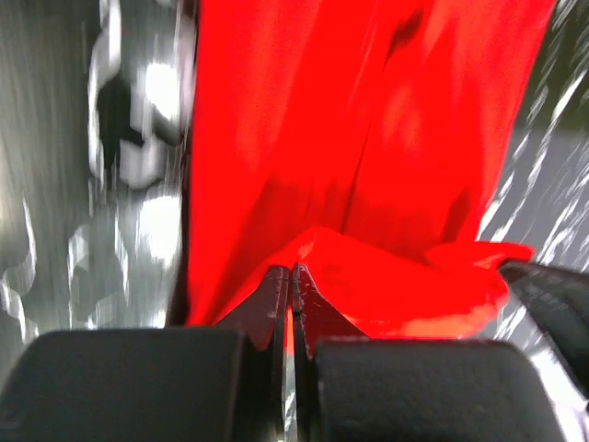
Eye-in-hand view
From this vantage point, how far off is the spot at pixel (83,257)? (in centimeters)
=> The depth is 15.8 cm.
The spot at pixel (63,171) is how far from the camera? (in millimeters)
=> Its depth is about 139 mm.
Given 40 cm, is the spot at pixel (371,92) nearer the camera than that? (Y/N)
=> Y.
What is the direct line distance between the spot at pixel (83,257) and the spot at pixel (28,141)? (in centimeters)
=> About 5.4 cm apart.
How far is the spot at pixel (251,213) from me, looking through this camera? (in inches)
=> Its depth is about 7.1 in.
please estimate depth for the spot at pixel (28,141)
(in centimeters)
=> Around 12.9 cm.
